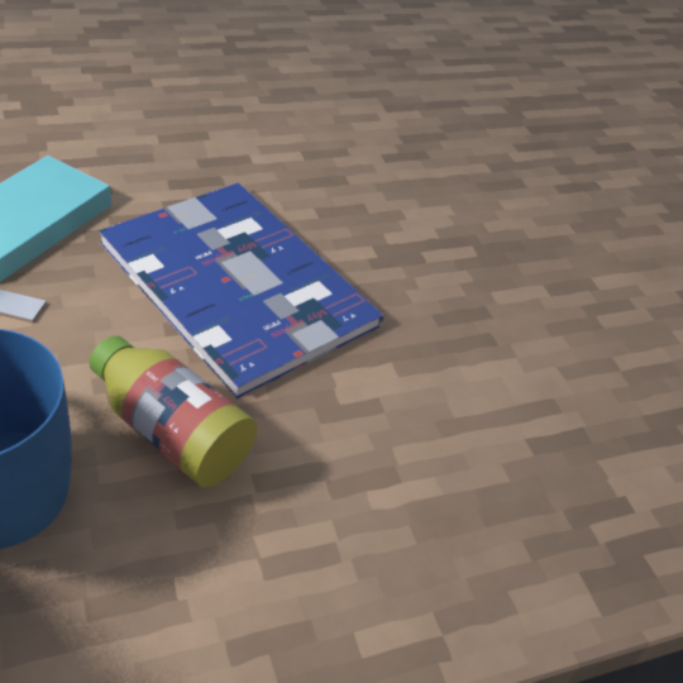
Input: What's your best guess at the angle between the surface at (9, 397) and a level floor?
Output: roughly 85 deg
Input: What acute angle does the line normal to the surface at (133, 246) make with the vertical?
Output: roughly 0 deg
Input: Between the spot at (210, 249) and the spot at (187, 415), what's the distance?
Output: roughly 8.1 inches
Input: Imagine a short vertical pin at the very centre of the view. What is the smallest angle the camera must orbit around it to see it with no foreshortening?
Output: roughly 45 deg
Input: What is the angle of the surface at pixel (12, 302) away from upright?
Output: roughly 90 deg
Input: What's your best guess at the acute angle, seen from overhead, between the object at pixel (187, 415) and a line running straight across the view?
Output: roughly 40 deg
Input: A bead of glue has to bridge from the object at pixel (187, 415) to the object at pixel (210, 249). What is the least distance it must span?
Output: roughly 1.0 inches
